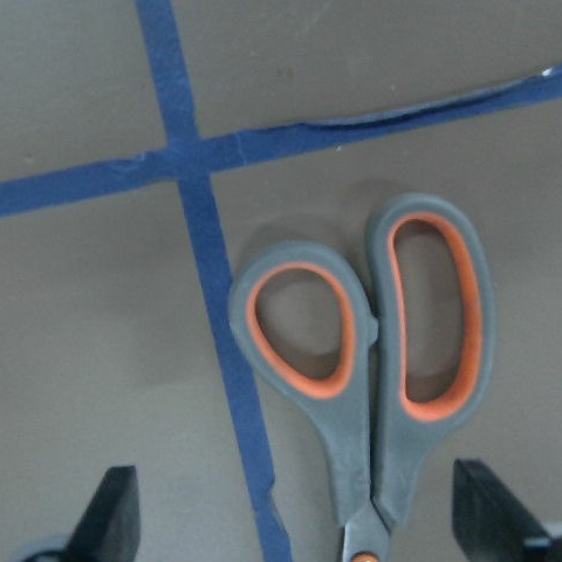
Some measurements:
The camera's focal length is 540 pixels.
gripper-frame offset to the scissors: 0.027 metres right, 0.005 metres up, 0.009 metres forward
